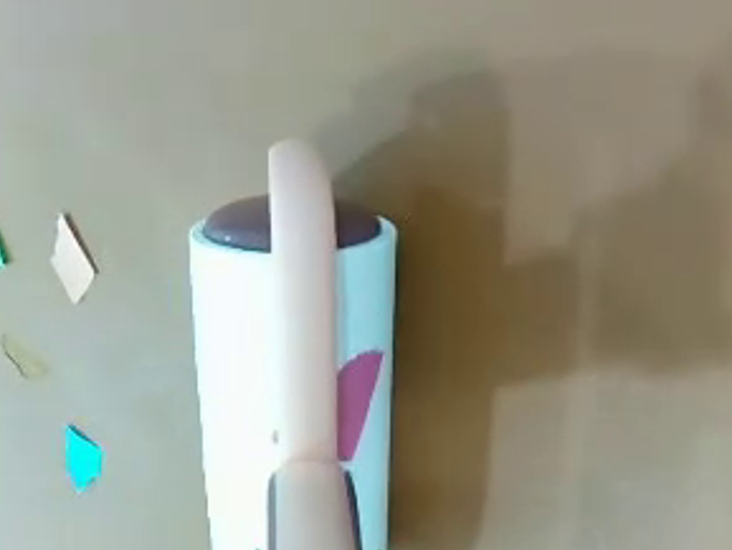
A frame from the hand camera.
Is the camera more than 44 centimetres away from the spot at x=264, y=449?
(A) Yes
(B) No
(B)
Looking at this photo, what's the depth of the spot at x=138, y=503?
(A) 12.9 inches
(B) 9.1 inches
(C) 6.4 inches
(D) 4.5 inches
(A)
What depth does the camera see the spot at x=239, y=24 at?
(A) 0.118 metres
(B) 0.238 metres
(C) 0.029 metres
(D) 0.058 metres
(B)
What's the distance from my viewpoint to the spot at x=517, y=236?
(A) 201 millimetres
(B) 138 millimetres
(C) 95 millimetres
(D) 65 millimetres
(A)
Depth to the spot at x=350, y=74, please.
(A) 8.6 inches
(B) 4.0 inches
(A)
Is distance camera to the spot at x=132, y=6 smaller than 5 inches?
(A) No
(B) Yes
(A)
